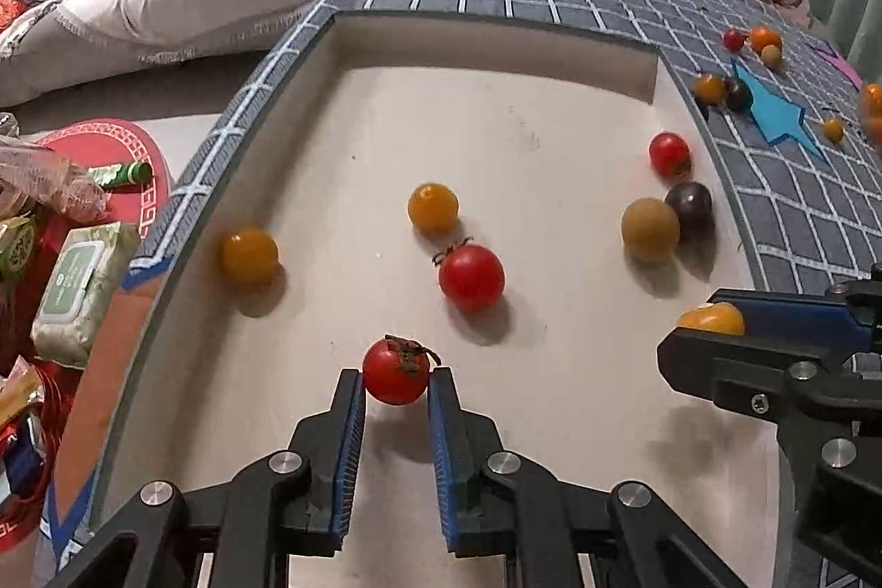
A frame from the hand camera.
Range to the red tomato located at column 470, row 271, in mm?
136 mm
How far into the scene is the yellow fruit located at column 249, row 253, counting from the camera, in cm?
14.9 cm
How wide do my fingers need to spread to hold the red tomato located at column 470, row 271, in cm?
2.1 cm
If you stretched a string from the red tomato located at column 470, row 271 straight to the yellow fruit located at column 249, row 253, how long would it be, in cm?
7.9 cm
